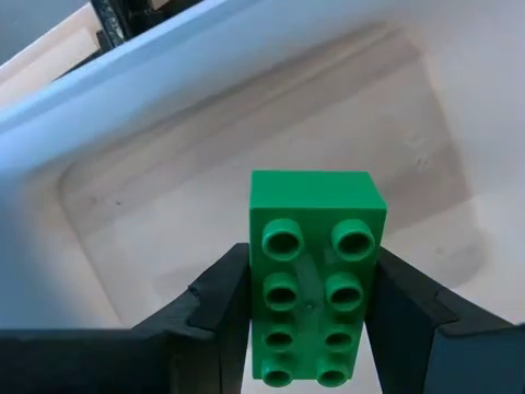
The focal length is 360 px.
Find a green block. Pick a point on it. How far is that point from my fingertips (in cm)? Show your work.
Where the fingertips would meet: at (306, 262), depth ~ 11.0 cm
Green block: at (318, 209), depth ~ 8.0 cm
Forward = object depth - fingertip depth = 8.0 - 11.0 = -3.0 cm
Right of the fingertips ~ 0.0 cm
Down from the fingertips ~ -1.7 cm
Straight-line distance = sqrt(forward**2 + right**2 + down**2) = sqrt((-3.0)**2 + 0.0**2 + (-1.7)**2) = 3.4 cm
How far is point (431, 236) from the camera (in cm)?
14.3
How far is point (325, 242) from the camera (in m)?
0.084
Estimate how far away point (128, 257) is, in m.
0.165
